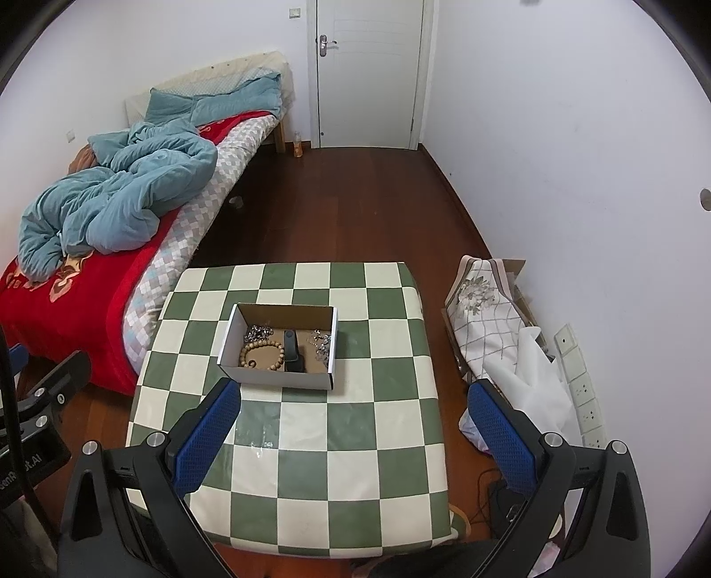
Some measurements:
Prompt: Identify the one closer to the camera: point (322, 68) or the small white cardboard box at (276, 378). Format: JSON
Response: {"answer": "small white cardboard box at (276, 378)"}

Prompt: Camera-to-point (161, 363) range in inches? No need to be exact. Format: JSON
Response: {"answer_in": 17}

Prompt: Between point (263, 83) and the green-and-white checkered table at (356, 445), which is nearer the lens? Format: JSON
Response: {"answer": "green-and-white checkered table at (356, 445)"}

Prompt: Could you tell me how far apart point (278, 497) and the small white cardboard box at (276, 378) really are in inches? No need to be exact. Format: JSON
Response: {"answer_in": 8}

